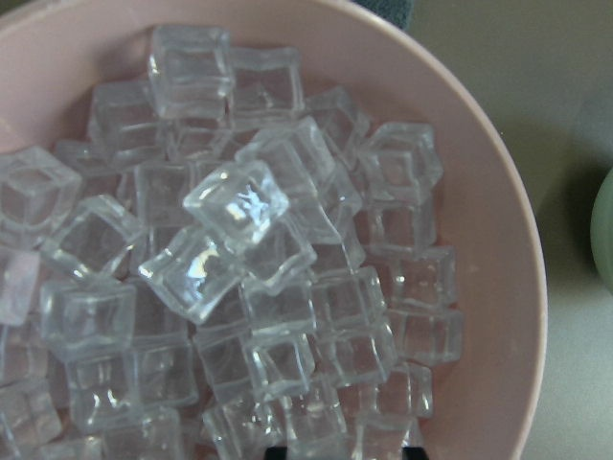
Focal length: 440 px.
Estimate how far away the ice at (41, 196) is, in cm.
13.7
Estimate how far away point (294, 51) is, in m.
0.140
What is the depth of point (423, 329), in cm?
17.4
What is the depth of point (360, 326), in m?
0.173
